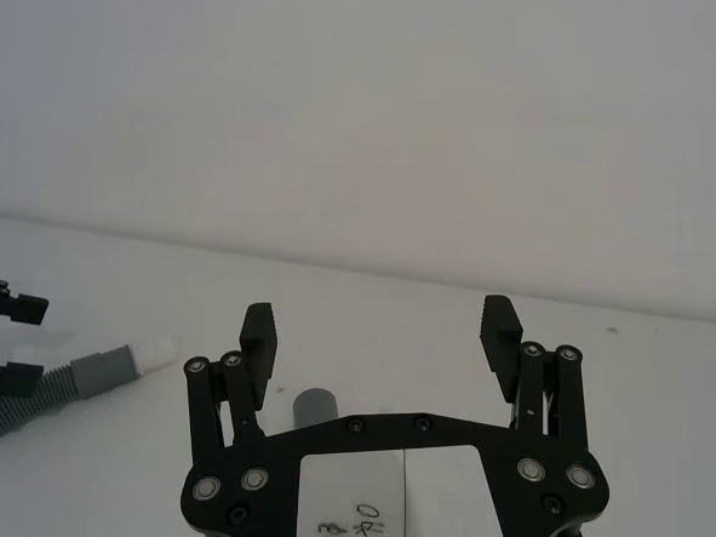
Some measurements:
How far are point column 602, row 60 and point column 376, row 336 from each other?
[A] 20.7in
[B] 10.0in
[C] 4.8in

[B] 10.0in

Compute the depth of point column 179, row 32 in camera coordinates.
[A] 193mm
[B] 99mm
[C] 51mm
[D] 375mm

[D] 375mm

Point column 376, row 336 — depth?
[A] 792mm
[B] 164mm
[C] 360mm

[C] 360mm

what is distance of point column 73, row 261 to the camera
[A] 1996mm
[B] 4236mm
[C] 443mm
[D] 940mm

[C] 443mm

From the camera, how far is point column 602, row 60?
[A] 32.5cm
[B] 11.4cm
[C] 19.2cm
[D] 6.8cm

[A] 32.5cm

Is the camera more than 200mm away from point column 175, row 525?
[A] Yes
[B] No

[A] Yes

